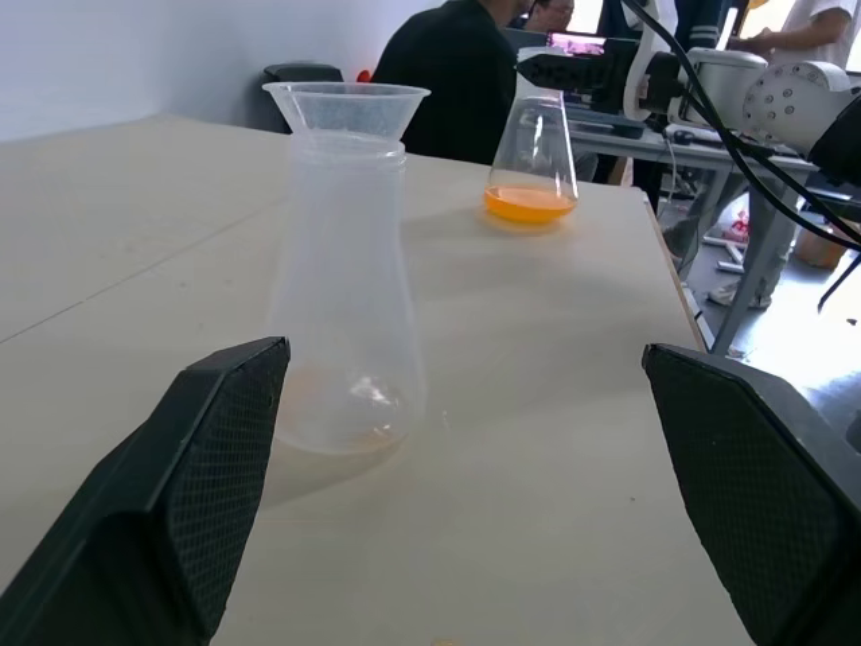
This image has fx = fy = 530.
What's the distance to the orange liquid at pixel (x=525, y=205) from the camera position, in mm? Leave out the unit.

495

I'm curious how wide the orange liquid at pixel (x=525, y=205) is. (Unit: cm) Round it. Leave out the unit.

4

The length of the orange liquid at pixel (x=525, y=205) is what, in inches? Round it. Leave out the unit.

3

